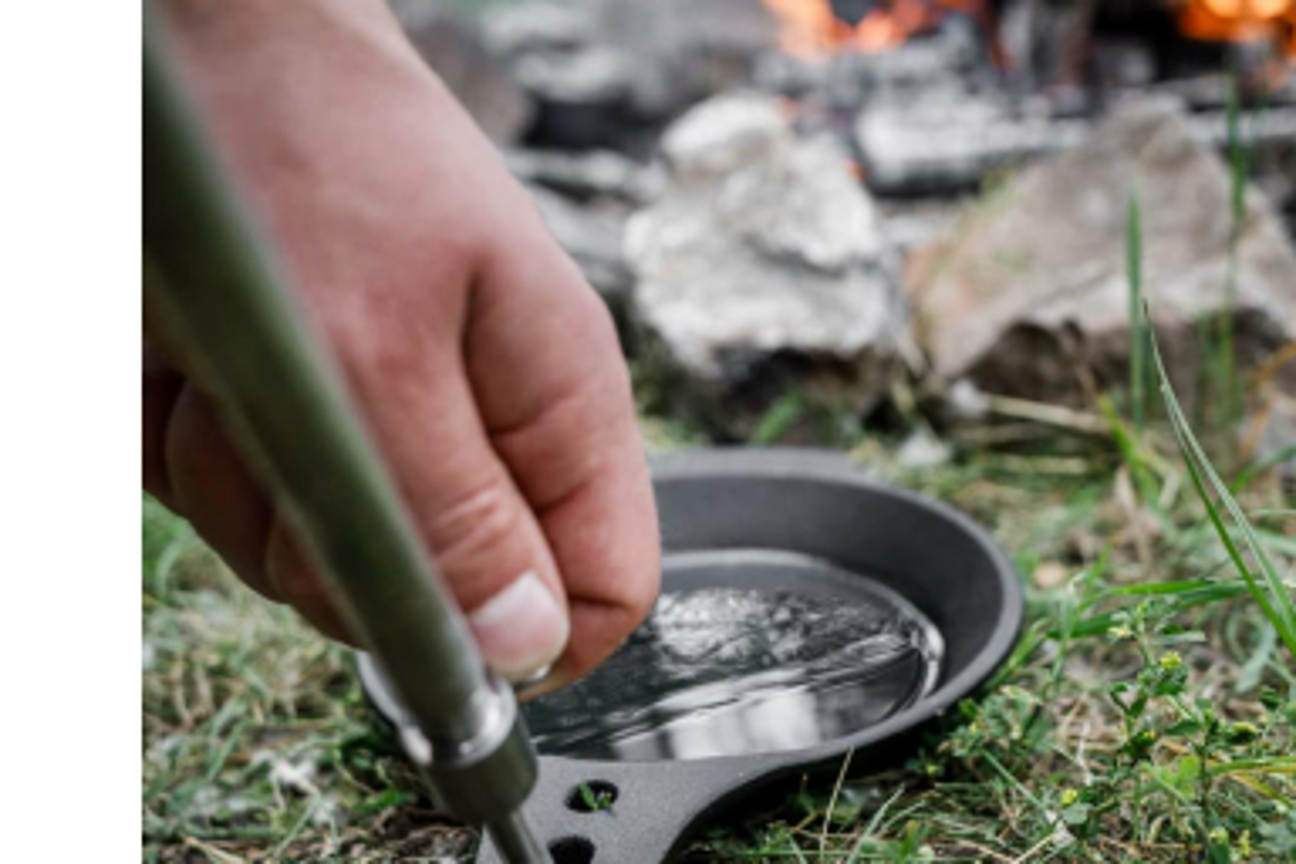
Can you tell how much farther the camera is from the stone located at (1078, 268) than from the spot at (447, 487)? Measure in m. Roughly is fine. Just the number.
0.46
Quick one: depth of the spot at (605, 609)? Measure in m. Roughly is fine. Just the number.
0.39
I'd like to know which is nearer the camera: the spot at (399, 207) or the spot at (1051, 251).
spot at (399, 207)
